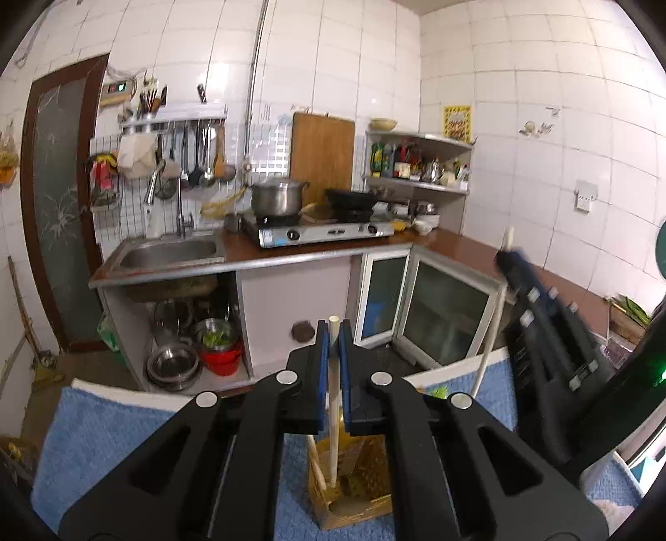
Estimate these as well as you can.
Quick one: depth of point (258, 116)? In centimeters, please. Digits only.
122.7
What is the depth value of point (249, 290)? In centimeters, please. Digits only.
101.2
Give the pixel coordinates of a yellow utensil holder. It may not be in the frame, in which case answer not visible.
(353, 478)
